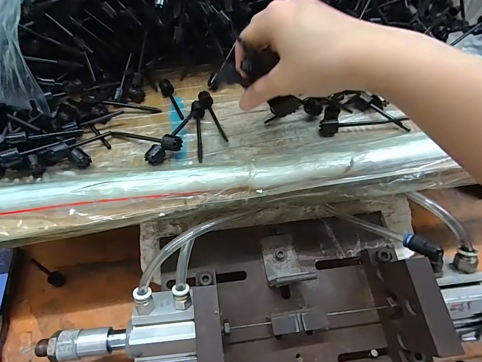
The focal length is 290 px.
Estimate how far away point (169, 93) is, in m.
0.330
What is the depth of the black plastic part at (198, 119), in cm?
29.8
